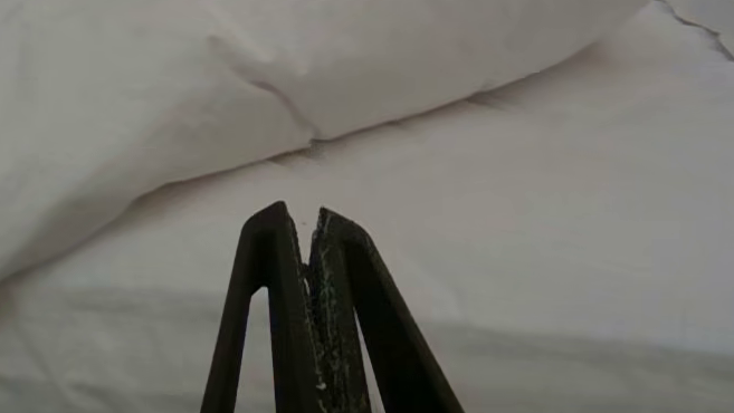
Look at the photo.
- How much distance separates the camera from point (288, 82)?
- 43.2 cm
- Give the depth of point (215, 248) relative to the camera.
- 39.4 cm
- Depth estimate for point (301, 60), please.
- 43.4 cm
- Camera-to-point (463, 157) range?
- 50.3 cm
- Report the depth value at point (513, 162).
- 50.8 cm
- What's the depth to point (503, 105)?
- 58.4 cm
